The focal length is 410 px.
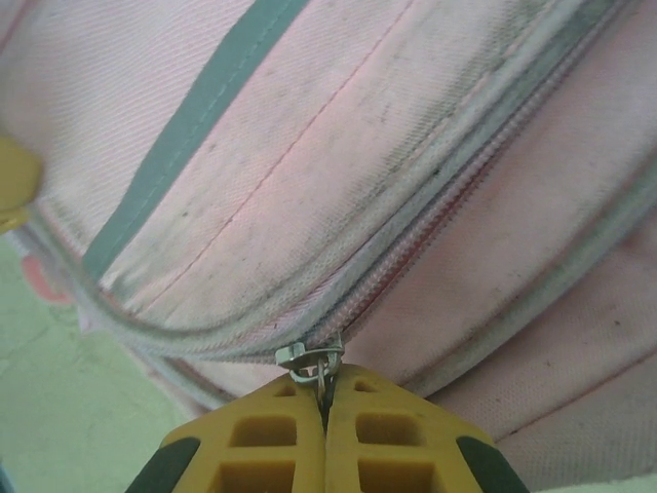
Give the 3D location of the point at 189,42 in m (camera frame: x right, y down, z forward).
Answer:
(-0.037, -0.054, 0.108)

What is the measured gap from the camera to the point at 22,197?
0.407 feet

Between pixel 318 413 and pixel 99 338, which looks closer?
pixel 318 413

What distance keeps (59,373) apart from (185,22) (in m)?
0.277

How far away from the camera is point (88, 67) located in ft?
0.389

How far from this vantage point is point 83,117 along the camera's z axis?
0.388 feet

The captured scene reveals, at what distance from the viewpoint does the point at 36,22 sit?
127mm

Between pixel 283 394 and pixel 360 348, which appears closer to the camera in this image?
pixel 283 394

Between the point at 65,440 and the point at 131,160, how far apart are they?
25.6 cm

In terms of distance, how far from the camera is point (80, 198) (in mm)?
121

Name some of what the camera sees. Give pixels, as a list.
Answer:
- pink zipper track (432, 222)
- slider (307, 355)

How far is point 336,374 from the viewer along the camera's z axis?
0.087 metres

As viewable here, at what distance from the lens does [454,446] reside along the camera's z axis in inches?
2.39

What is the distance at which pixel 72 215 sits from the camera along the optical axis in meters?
0.123

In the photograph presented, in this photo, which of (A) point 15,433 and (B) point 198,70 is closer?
(B) point 198,70

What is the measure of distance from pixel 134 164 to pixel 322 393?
0.083 meters

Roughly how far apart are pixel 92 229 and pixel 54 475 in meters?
0.251

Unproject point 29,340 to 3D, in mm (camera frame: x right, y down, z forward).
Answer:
(-227, 74, 307)
